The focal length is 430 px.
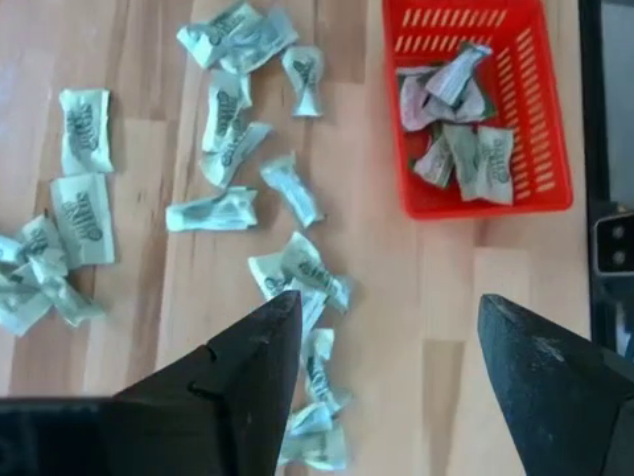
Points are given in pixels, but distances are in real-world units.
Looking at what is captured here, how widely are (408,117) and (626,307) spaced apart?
211 mm

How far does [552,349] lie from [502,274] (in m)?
0.257

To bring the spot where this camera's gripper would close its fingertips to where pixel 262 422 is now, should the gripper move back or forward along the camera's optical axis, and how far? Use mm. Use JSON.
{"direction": "back", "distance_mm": 32}

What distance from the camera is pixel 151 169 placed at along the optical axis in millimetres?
310

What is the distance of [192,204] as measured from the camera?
301 millimetres

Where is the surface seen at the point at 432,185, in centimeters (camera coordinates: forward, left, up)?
(30.6, -8.5, 3.8)

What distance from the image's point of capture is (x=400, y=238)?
1.019 feet

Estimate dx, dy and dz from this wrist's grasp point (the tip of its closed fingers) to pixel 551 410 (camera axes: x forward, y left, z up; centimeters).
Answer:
(-3.6, -2.1, -1.1)

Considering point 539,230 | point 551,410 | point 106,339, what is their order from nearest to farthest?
point 551,410, point 106,339, point 539,230

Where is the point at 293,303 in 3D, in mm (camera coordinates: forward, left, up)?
(101, 5, -15)

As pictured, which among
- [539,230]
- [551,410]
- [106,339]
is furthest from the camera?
[539,230]

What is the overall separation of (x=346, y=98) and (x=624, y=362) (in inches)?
11.38

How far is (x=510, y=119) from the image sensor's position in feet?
1.027

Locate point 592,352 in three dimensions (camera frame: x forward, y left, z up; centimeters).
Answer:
(7.0, -4.8, -2.0)

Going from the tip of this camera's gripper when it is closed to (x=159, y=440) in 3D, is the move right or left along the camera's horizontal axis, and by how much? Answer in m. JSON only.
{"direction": "left", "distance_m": 0.037}

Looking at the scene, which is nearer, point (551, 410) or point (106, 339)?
point (551, 410)

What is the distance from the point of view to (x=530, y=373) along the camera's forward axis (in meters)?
0.079

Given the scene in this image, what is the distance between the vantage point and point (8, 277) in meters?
0.284

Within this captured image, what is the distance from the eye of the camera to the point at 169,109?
317 mm

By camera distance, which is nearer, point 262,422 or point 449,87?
point 262,422

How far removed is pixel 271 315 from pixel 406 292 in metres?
0.226

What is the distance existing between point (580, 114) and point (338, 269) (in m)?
0.237

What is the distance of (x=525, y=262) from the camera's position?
1.023 feet

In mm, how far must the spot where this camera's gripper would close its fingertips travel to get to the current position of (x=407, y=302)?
203

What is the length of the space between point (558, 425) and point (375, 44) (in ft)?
1.049

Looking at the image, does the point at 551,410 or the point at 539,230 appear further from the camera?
the point at 539,230

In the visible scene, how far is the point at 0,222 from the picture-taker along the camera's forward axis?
0.300 metres
